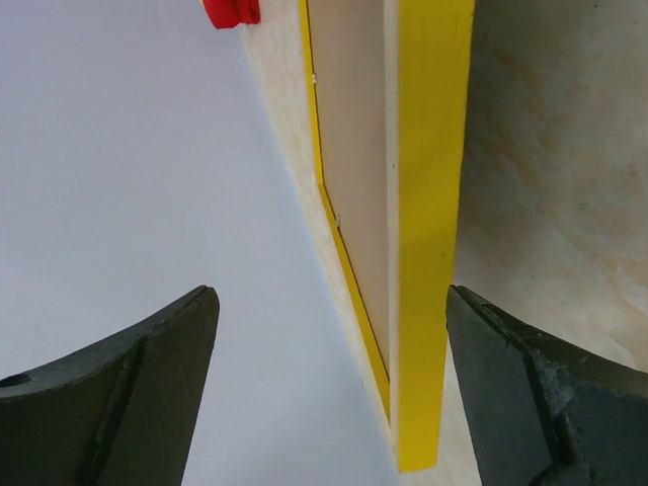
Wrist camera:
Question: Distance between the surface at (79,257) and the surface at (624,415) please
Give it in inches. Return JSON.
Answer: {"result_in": 25.9}

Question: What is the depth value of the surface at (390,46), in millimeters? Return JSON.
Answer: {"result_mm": 120}

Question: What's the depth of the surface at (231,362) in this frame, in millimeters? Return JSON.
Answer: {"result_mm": 618}

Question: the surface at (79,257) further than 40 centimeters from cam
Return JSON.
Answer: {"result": true}

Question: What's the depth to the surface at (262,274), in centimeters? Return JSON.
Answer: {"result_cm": 65.4}

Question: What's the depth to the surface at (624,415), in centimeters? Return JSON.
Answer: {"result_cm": 5.8}

